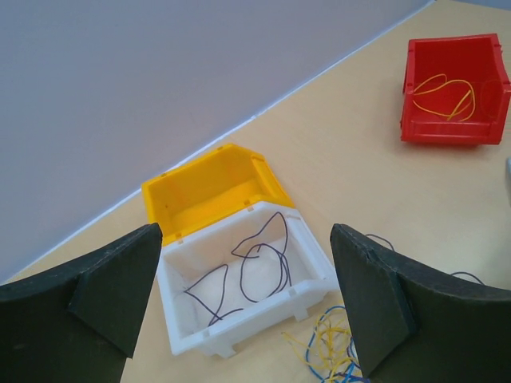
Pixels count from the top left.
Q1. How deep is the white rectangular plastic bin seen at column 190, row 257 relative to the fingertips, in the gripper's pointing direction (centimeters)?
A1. 10.0 cm

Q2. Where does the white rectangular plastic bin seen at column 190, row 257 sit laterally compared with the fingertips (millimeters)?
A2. left by 76 mm

